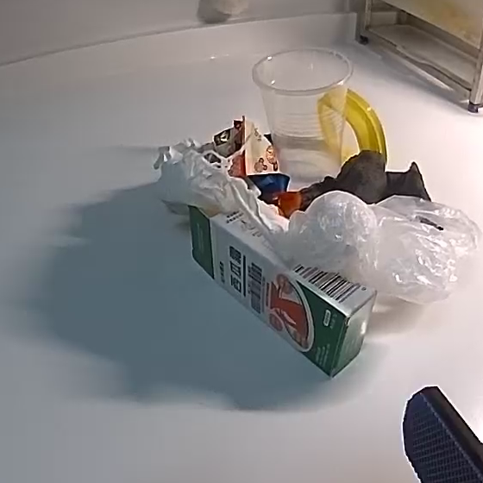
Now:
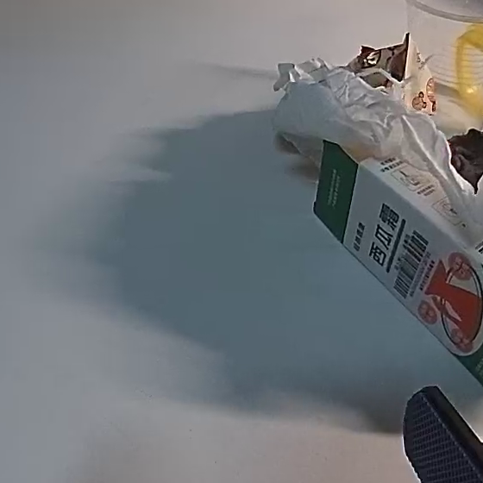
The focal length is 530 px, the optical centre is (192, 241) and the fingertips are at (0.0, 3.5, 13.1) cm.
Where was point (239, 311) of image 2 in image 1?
[136, 336]
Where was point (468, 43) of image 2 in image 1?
[325, 105]
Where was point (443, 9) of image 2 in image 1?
[284, 87]
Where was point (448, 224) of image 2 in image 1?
[273, 255]
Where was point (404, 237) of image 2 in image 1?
[248, 268]
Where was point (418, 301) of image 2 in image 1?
[267, 314]
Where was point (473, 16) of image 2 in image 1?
[310, 88]
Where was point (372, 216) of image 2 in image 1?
[225, 256]
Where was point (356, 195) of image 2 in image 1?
[213, 242]
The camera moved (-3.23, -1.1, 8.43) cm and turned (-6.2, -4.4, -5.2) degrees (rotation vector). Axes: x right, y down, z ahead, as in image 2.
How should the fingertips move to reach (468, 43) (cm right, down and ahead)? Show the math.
Same point in image 1: (325, 105)
Lens distortion: too large to triangulate
Depth ≈ 23.7 cm
Right of the camera ≈ 14.5 cm
Down from the camera ≈ -10.4 cm
From the fingertips = (right, down, depth) − fingertips = (14.5, -10.4, 23.7) − (0.0, 3.5, 13.1) = (14.5, -13.9, 10.6) cm
Between the fingers? no
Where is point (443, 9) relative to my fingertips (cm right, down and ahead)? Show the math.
Same point in image 1: (284, 87)
Lens distortion: too large to triangulate
Depth ≈ 23.5 cm
Right of the camera ≈ 13.1 cm
Down from the camera ≈ -12.1 cm
From the fingertips = (right, down, depth) − fingertips = (13.1, -12.1, 23.5) − (0.0, 3.5, 13.1) = (13.1, -15.6, 10.4) cm
Between the fingers? no
